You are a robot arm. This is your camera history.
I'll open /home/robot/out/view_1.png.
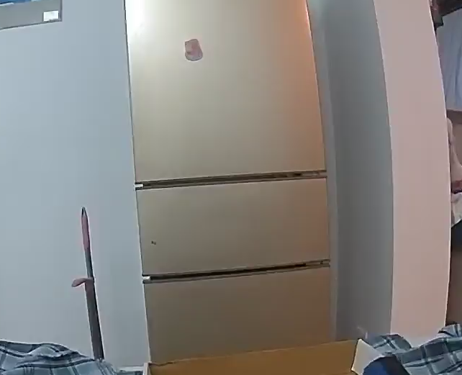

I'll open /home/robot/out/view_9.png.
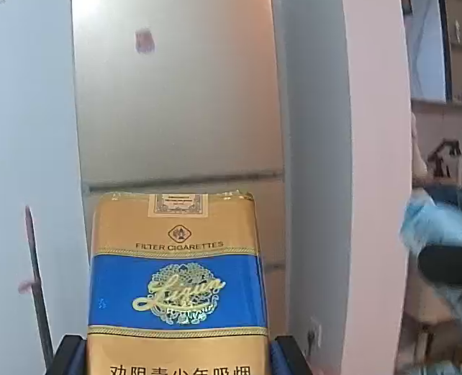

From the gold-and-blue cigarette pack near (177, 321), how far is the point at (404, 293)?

Just about 4.9 feet.

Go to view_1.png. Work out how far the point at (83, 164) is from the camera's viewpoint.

The camera is 5.3 feet from the point at (83, 164).

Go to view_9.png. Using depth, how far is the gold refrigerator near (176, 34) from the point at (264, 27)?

Close to 0.8 feet.

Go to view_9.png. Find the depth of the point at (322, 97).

Close to 4.8 feet.

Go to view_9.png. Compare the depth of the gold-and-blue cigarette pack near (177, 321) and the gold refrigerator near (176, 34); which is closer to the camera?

The gold-and-blue cigarette pack, by the look of it.

